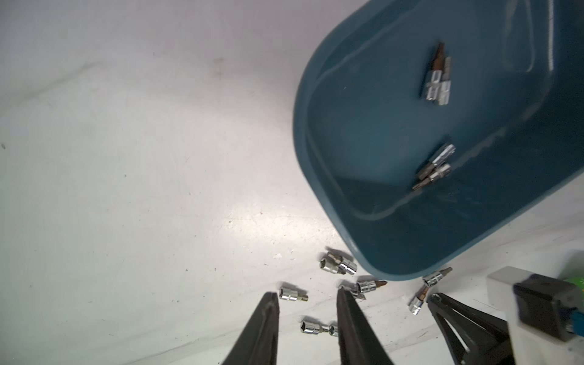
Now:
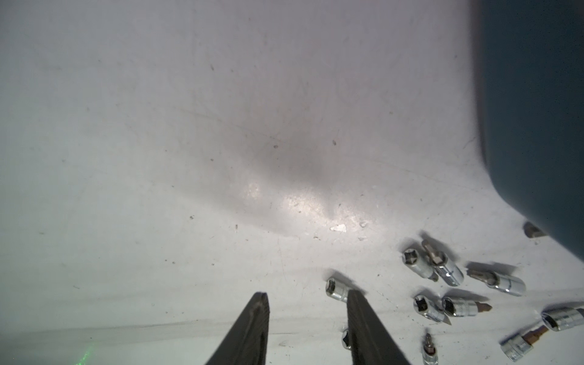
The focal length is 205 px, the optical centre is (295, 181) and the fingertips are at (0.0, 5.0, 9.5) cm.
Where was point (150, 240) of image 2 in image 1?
[161, 290]
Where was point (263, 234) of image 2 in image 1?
[232, 270]
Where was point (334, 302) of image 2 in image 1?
[289, 303]
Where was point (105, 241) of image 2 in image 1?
[131, 297]
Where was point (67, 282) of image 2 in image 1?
[105, 332]
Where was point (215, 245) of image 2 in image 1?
[203, 284]
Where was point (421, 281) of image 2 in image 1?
[338, 276]
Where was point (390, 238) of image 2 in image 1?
[309, 254]
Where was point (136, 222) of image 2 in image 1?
[151, 281]
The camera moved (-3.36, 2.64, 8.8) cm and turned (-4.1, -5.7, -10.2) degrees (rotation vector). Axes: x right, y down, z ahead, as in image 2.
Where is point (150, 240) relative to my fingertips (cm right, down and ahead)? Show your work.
Match in image 1: (161, 290)
Lens distortion: small
Corrected for the turn = (161, 290) rotated by (4.1, 5.7, 10.2) degrees = (178, 245)
Shift in x = 178 - 150 = 28 px
Pixels from centre = 178 - 295 = -117 px
Depth = (focal length * move right - pixels from centre * move ahead) / shift = (205 * (-3.36) - (-117) * 8.8) / 28 = (-688.8 - (-1029.6)) / 28 = 340.8 / 28 = 12.2 cm
Right of the camera: about -8.7 cm
Down from the camera: about 3.3 cm
Offset = (right, down, depth) - fingertips = (-8.7, 3.3, 12.2) - (0.0, 5.0, 9.5) = (-8.7, -1.7, 2.7) cm
Is that point where the fingertips would close? no
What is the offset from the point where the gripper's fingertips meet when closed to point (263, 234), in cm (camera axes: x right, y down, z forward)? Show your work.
Match in image 1: (232, 270)
Lens distortion: small, but non-square pixels can throw off triangulation
Depth by eye: about 11.9 cm
Right of the camera: about -1.9 cm
Down from the camera: about 2.9 cm
Offset = (right, down, depth) - fingertips = (-1.9, 2.9, 11.9) - (0.0, 5.0, 9.5) = (-1.9, -2.1, 2.4) cm
Is that point where the fingertips would close? no
